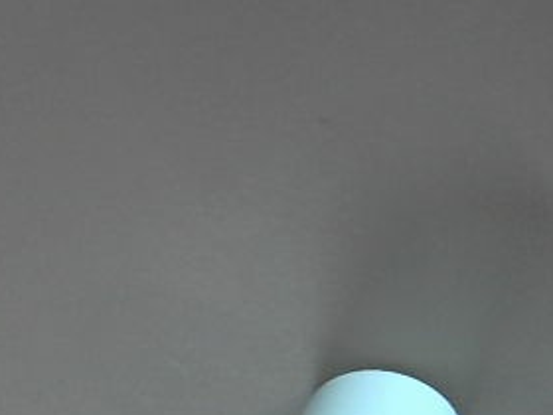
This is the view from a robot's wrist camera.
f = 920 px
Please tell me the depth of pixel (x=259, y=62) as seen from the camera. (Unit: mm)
299 mm
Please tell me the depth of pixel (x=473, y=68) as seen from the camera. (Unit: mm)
284 mm
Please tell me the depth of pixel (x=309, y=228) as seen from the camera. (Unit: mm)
325 mm
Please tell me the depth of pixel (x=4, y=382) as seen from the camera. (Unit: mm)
408 mm
